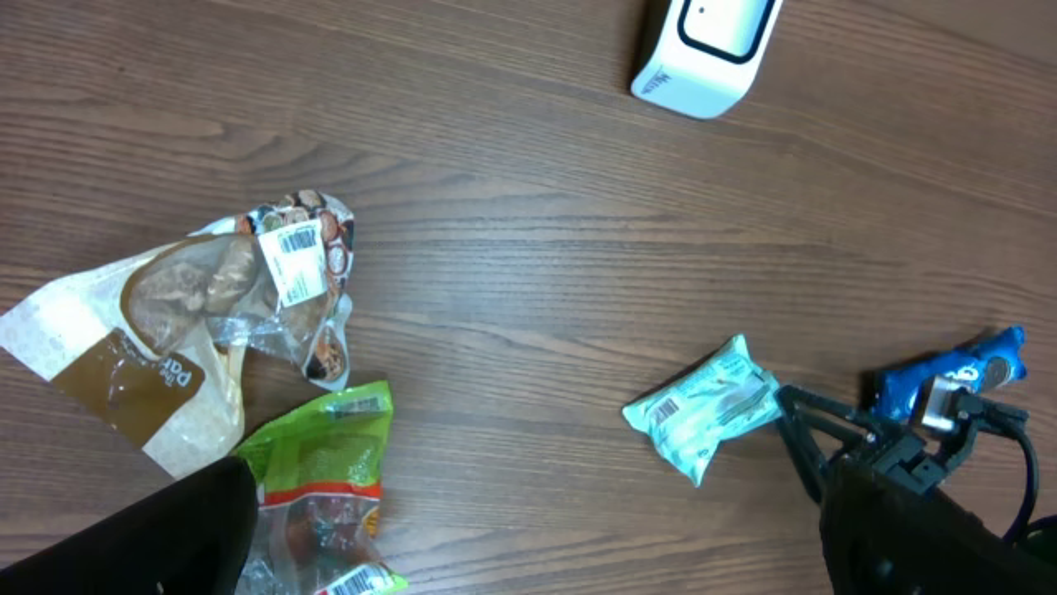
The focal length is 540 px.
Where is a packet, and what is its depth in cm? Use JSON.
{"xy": [717, 404], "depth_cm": 46.4}
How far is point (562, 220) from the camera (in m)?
0.46
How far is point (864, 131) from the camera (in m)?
0.54
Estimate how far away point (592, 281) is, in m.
0.46
